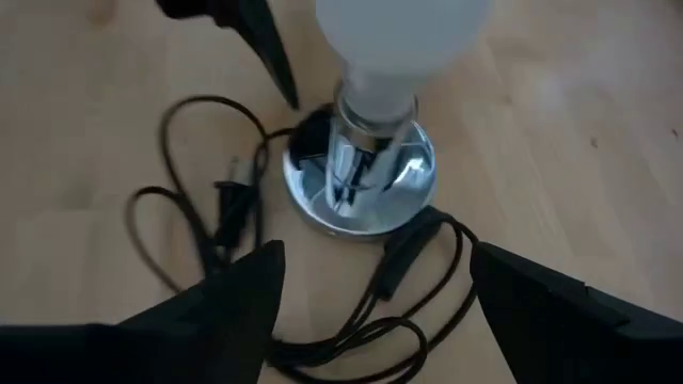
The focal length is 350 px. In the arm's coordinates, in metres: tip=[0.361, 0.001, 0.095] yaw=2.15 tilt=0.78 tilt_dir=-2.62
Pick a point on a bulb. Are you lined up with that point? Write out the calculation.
Bulb: pixel (400, 32)
Spot straight below the gripper: (351, 297)
Gap right in the picture ≈ 0.003 m
Gap up in the picture ≈ 0.051 m
Picture right, in the arm's axes = (cos(yaw), sin(yaw)) = (cos(2.15), sin(2.15)) = (-0.547, 0.837)
Picture up, in the arm's axes = (-sin(yaw), cos(yaw)) = (-0.837, -0.547)
Move = gap right × picture right + gap up × picture up = 0.003 × (-0.547, 0.837) + 0.051 × (-0.837, -0.547) = (-0.044, -0.025) m
Target = tip + move = (0.361, 0.001) + (-0.044, -0.025) = (0.317, -0.024) m
Length of the move = √((-0.044)² + (-0.025)²) = 0.051 m
Lined up (within 0.02 m)? 0.051 ≥ 0.02, so no
